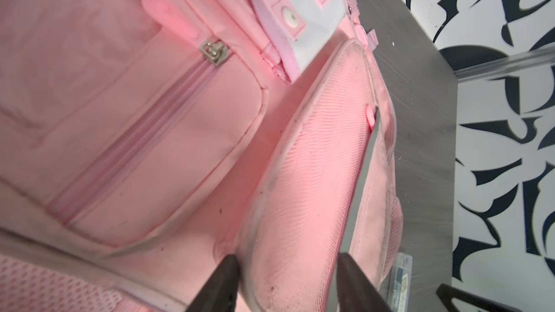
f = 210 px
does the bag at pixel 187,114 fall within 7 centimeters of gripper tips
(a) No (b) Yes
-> a
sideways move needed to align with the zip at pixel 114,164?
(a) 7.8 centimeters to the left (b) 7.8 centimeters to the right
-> a
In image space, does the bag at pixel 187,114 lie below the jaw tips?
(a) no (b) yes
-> a
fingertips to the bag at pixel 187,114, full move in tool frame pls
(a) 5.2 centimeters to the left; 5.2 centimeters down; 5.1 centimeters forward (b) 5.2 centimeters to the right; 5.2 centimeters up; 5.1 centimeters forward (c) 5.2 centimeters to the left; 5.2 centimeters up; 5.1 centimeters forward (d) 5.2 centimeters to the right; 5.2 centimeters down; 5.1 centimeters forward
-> c
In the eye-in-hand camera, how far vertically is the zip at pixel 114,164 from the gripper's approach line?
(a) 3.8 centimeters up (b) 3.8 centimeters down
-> a
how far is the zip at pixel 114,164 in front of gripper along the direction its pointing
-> 2.4 centimeters
